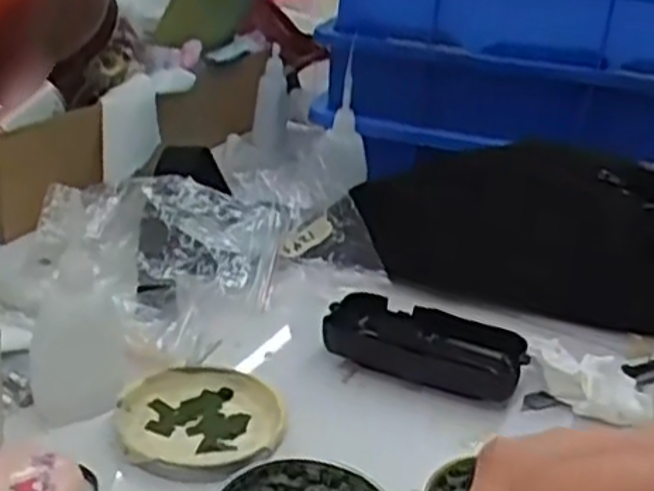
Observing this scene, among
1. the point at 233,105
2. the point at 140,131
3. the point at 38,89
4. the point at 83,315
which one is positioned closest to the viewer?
the point at 83,315

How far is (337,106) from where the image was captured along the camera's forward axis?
0.673 metres

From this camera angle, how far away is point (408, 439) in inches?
18.10

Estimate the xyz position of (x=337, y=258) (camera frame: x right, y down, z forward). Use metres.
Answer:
(0.007, 0.009, 0.595)

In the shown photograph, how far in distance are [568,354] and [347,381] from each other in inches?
4.94

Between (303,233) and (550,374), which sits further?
(303,233)

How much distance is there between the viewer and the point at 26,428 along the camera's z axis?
425 mm

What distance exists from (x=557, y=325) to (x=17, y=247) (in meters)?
0.361

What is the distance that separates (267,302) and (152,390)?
11.7 cm

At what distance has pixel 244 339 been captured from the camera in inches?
20.63

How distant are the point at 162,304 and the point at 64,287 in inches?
5.10

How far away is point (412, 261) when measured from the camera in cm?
58.3

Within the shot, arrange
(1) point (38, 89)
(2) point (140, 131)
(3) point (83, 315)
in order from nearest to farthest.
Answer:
(3) point (83, 315), (1) point (38, 89), (2) point (140, 131)

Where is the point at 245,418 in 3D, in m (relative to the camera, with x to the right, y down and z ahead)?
(-0.041, 0.087, 0.440)

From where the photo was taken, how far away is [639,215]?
0.543 m

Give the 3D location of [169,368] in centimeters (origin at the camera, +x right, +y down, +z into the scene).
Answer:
(-8.1, 6.4, 45.4)

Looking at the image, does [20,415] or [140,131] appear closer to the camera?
[20,415]

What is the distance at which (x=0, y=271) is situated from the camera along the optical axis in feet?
1.821

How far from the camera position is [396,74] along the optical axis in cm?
70.0

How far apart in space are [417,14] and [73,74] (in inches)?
10.18

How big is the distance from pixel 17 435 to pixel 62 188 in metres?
0.234

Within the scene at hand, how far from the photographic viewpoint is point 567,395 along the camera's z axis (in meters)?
0.473
